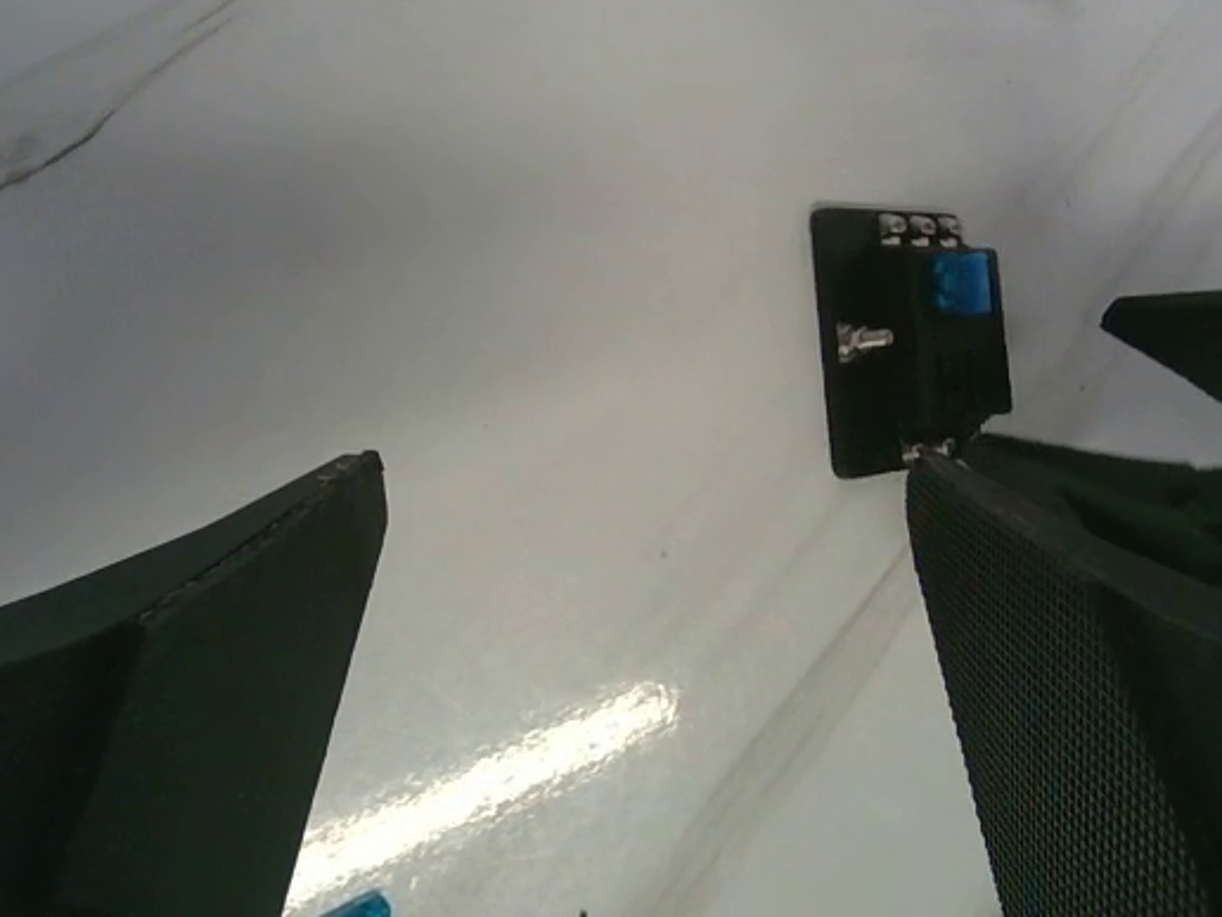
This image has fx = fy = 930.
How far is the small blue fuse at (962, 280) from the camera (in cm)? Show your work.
Physical size: about 2.1 cm
Edge pixels: (962, 249), (962, 316)
Apparent size = 316 - 249 = 67 px
Depth = focal length * physical size / apparent size = 930 * 2.1 / 67 = 29.1 cm
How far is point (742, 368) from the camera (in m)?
0.27
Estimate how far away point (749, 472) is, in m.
0.27
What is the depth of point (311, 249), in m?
0.20
